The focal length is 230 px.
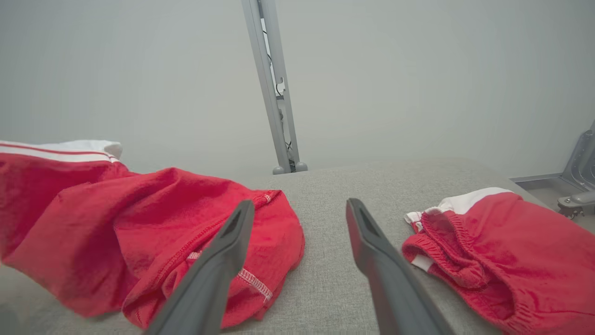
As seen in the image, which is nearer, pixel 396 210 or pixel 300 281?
pixel 300 281

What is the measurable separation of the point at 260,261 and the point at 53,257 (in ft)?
0.614

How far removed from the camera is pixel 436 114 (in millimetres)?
674

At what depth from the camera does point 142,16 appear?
1.775ft

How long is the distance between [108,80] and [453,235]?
2.791 feet

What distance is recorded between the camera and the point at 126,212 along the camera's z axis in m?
0.215

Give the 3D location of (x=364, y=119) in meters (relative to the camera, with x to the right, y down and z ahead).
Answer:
(0.202, -0.200, 0.687)

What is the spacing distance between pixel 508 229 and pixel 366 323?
6.28 inches

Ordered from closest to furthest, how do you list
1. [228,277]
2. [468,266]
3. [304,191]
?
[228,277] → [468,266] → [304,191]

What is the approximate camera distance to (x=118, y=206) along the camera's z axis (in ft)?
0.691

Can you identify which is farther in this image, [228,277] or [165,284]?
[165,284]

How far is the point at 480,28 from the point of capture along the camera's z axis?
21.77 inches

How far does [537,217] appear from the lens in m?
0.214

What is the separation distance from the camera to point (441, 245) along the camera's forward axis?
214 millimetres

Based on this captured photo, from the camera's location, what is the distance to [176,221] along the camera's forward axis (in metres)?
0.237

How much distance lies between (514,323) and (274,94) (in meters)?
0.656

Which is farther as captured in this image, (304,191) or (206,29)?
(206,29)

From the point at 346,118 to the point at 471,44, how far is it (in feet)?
1.195

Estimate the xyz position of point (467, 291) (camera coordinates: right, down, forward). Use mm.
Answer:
(140, 86, 183)

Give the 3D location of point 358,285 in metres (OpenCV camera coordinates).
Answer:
(0.059, 0.096, 0.220)

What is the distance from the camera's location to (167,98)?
64.4 cm

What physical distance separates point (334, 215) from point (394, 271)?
0.246 metres

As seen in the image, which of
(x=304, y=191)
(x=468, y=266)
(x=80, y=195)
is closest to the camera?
(x=468, y=266)
